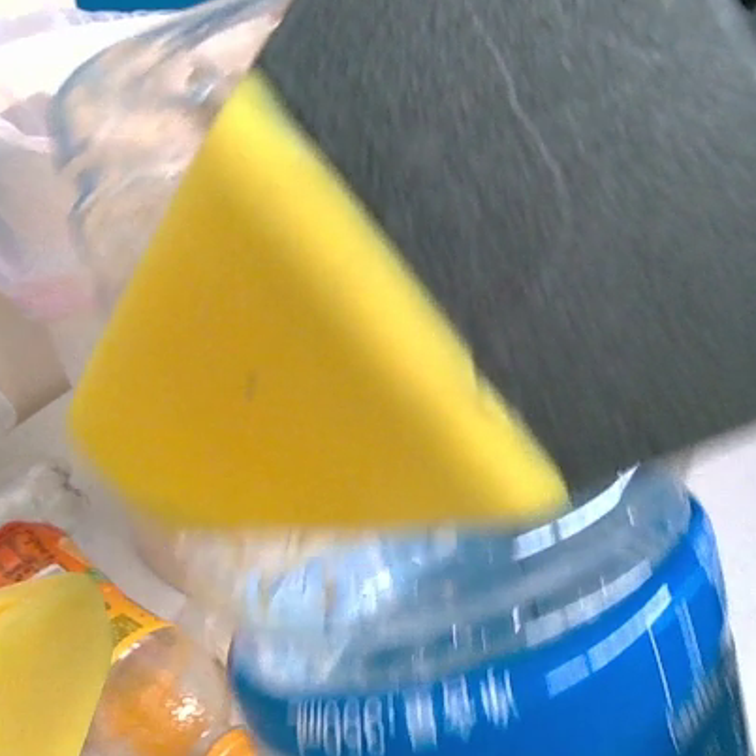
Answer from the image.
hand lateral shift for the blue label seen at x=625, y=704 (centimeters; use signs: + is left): -1.6
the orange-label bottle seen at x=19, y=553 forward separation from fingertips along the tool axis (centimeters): 24.2
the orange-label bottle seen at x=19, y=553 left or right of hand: left
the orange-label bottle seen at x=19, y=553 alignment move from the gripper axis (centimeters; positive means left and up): 25.0, -21.1
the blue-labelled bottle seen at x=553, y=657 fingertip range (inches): 0.6
